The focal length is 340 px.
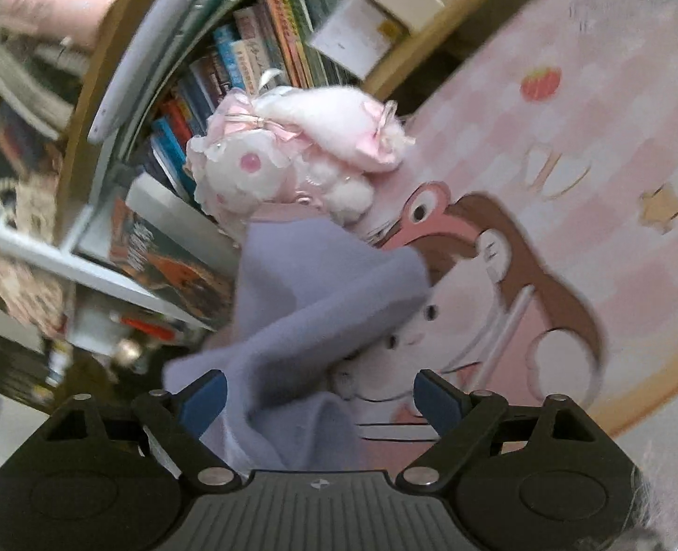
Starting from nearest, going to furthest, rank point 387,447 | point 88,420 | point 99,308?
point 88,420, point 387,447, point 99,308

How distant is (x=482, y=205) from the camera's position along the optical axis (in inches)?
8.55

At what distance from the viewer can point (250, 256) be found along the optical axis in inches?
11.90

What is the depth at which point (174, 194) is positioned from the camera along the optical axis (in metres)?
0.461

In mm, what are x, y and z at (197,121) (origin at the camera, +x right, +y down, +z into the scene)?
(-181, -204, 399)

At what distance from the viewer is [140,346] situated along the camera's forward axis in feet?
2.365

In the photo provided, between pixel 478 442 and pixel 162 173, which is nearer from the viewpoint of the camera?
pixel 478 442

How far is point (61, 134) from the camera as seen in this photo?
0.278m

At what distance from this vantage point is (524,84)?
213mm

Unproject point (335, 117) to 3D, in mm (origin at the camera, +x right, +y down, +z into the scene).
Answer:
(-1, -136, 279)

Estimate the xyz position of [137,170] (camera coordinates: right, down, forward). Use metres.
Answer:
(-0.296, -0.160, 0.439)

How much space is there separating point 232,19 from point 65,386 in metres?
0.775

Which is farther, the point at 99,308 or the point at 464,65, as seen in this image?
the point at 99,308

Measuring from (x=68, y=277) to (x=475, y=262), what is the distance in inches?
22.90

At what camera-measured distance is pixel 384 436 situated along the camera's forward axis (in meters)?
0.210

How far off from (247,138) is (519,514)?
0.307 metres

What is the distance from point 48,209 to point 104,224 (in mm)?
172

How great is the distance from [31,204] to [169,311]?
0.990 feet

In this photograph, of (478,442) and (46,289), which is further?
(46,289)

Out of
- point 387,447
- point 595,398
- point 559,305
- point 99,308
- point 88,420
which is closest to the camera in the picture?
point 88,420

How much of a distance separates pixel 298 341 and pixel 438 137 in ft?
0.691

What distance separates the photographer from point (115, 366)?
672mm

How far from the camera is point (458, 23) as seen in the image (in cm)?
27.2
